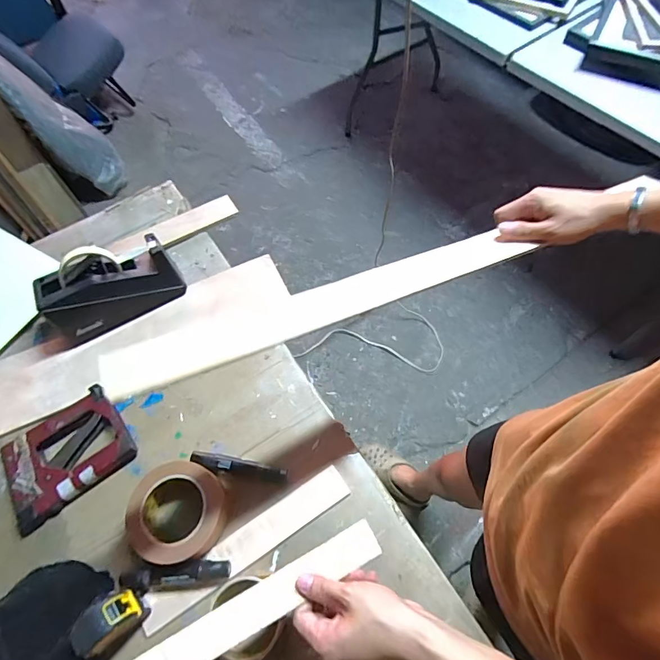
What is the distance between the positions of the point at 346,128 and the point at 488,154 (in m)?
0.66

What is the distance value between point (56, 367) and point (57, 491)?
0.20 metres

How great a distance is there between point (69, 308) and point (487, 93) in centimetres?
216.2

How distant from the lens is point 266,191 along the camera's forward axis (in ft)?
6.21

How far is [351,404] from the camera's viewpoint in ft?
4.68

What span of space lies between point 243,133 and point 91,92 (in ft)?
2.94

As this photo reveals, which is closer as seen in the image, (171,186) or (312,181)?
(171,186)

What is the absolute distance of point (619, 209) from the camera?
470 millimetres

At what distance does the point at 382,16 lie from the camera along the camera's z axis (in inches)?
67.61

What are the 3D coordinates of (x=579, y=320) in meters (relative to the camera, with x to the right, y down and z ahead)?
(0.892, -0.035, 1.530)

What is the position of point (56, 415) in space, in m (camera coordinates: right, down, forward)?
(-0.404, 0.127, 0.632)

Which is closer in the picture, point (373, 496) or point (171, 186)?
point (373, 496)

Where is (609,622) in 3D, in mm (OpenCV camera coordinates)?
(220, 231, 338)

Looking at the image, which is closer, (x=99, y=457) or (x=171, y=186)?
(x=99, y=457)

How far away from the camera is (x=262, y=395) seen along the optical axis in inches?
25.19

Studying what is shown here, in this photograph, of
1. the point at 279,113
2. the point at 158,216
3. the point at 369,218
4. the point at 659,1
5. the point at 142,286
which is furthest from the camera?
the point at 279,113

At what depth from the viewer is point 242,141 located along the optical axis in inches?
80.78

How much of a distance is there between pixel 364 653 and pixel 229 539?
0.24 m

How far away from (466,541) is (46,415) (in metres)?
1.06

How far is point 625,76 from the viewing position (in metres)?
1.03

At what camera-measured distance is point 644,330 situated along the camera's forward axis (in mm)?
1305

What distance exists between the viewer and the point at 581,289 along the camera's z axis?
154.2 centimetres

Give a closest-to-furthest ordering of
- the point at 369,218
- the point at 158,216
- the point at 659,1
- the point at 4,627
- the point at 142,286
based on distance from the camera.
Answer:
the point at 4,627 → the point at 142,286 → the point at 158,216 → the point at 659,1 → the point at 369,218
